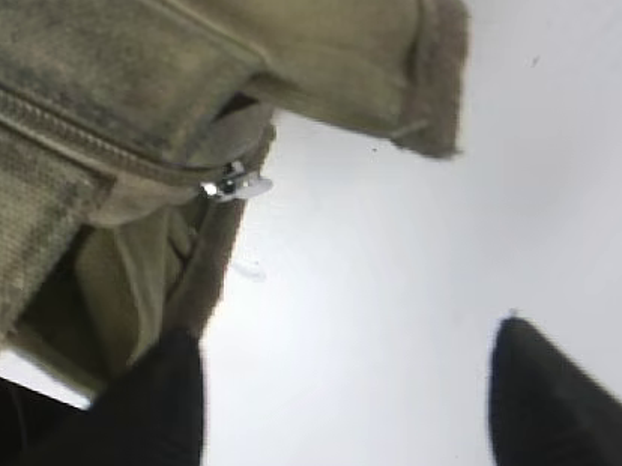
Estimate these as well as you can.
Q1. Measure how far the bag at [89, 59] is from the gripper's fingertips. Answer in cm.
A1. About 6 centimeters.

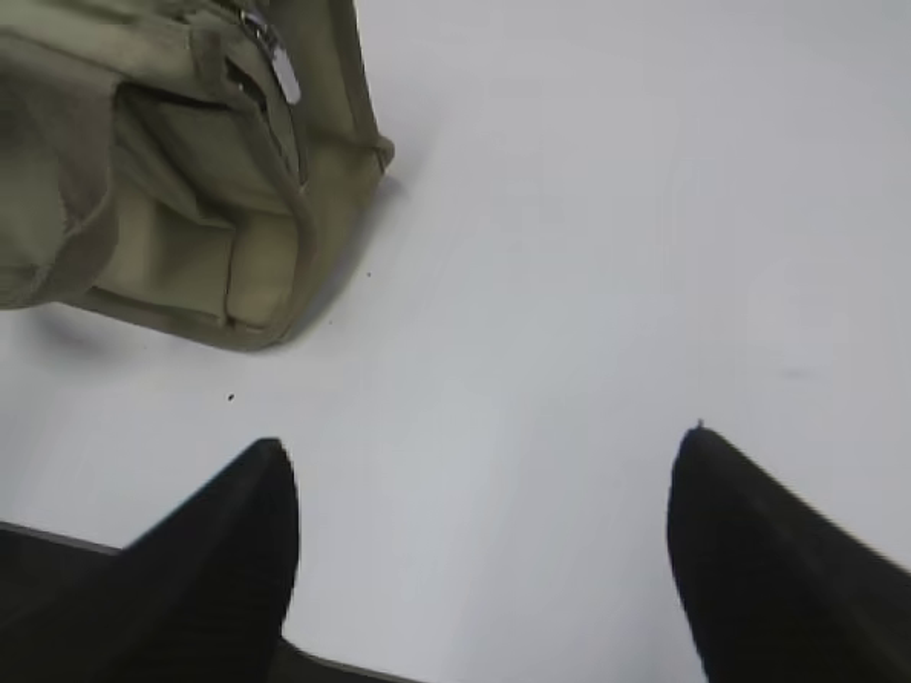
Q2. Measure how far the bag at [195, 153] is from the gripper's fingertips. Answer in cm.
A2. About 24 centimeters.

